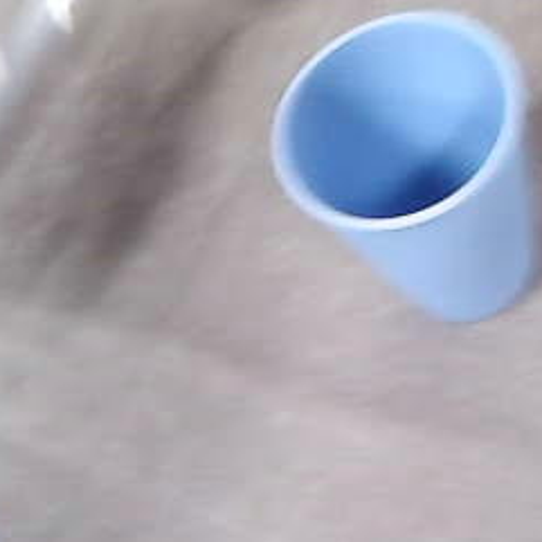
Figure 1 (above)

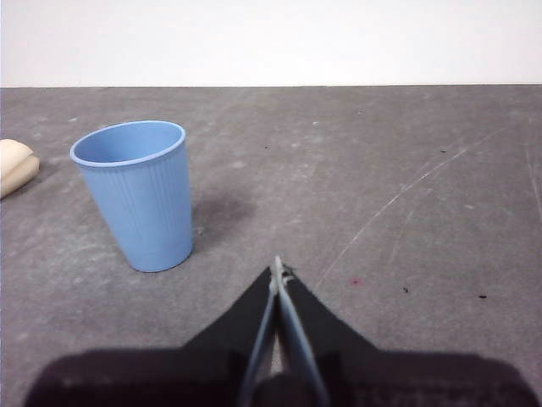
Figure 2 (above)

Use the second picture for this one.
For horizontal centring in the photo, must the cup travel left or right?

right

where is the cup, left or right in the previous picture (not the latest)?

right

